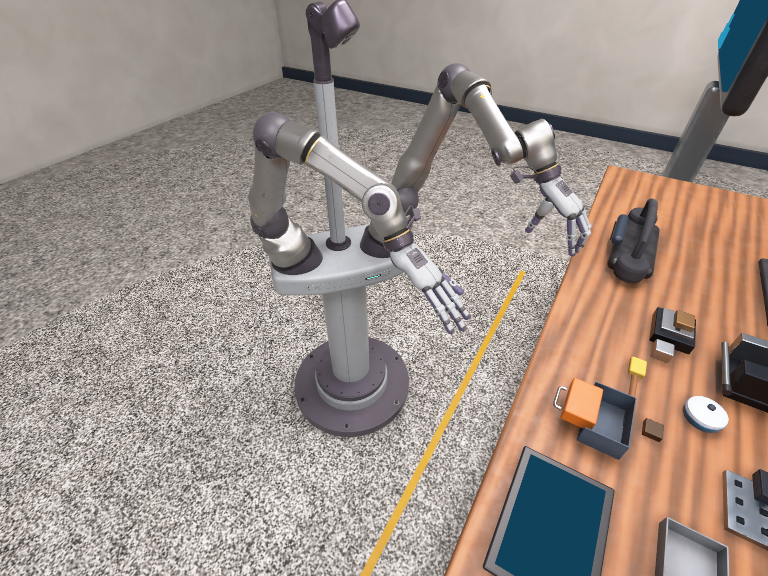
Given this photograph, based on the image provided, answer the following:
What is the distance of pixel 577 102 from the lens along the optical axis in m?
4.096

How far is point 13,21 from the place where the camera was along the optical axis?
3149 mm

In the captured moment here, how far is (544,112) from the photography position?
4305 mm

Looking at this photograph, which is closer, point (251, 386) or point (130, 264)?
point (251, 386)

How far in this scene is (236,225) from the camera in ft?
9.728

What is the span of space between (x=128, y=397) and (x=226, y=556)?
2.975 ft

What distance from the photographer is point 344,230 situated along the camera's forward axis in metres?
1.387

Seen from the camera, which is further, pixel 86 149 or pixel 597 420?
pixel 86 149

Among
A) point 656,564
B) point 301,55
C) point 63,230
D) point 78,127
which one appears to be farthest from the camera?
point 301,55

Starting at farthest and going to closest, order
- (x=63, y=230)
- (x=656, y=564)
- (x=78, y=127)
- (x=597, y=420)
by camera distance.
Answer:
(x=78, y=127)
(x=63, y=230)
(x=597, y=420)
(x=656, y=564)

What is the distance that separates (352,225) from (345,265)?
1.673 m

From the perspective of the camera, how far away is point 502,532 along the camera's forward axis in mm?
781

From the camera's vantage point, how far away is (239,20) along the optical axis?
4.814 m

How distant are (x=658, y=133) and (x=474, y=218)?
7.692ft

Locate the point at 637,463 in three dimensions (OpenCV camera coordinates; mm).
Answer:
(555, 384, 890)

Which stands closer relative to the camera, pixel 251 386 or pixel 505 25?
pixel 251 386

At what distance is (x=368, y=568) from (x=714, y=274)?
153.9cm

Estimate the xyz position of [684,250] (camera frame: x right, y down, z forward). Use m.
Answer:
(1.077, -0.134, 1.459)

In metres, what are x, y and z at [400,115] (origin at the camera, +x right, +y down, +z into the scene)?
(0.187, -1.954, 4.608)

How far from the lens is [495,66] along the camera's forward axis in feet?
14.061

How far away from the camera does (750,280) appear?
52.69 inches

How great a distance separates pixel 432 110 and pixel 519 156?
311 mm

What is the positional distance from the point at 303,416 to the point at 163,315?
1082 mm
